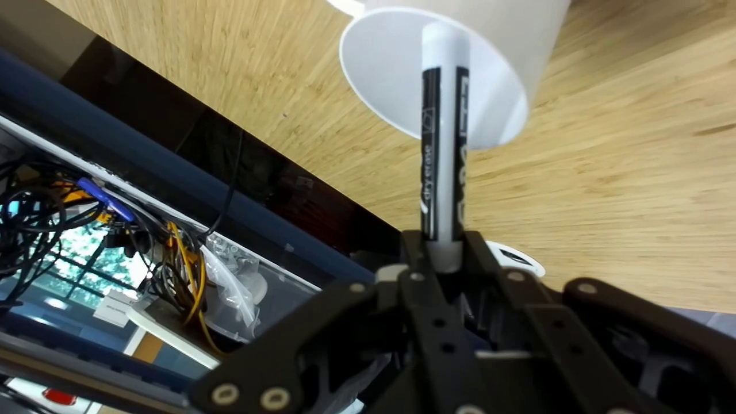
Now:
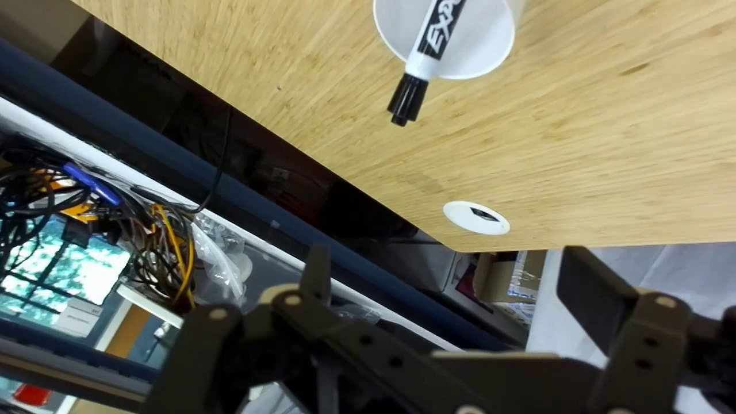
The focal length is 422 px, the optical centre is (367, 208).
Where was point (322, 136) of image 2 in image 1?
[334, 164]
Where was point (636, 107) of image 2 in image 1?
[714, 171]
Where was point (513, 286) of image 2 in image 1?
hidden
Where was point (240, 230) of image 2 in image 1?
[252, 252]
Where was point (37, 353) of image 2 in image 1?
[61, 357]
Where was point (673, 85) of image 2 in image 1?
out of view
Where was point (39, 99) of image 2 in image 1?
[45, 118]
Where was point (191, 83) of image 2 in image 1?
hidden
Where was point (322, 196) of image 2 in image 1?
[348, 209]
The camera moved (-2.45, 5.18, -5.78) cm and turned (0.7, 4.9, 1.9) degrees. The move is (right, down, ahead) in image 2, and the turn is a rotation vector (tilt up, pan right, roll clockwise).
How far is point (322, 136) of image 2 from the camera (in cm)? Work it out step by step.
In image 1: (334, 164)
Lens distortion: small
Corrected for the turn = (334, 164) rotated by (-0.7, -4.9, -1.9) degrees = (296, 171)
Parallax in y = 171 - 136 = 35 px
Pixels from centre = 171 - 208 = -37 px
Depth = (focal length * move down - pixels from centre * move ahead) / parallax = (422 * 5.18 - (-37) * (-5.78)) / 35 = (2185.96 - 213.86) / 35 = 1972.1 / 35 = 56.3 cm
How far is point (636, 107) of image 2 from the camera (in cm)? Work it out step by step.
In image 1: (714, 171)
Lens distortion: small
Corrected for the turn = (714, 171) rotated by (-0.7, -4.9, -1.9) degrees = (656, 168)
Parallax in y = 168 - 107 = 61 px
Pixels from centre = 168 - 208 = -40 px
Depth = (focal length * move down - pixels from centre * move ahead) / parallax = (422 * 5.18 - (-40) * (-5.78)) / 61 = (2185.96 - 231.2) / 61 = 1954.76 / 61 = 32.0 cm
